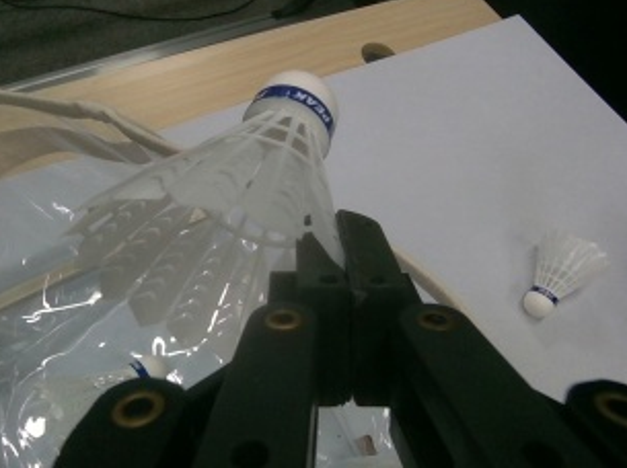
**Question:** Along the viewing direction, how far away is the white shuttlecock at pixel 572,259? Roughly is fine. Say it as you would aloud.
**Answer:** forty centimetres

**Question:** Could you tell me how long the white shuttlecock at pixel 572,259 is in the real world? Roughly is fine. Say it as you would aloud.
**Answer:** seven centimetres

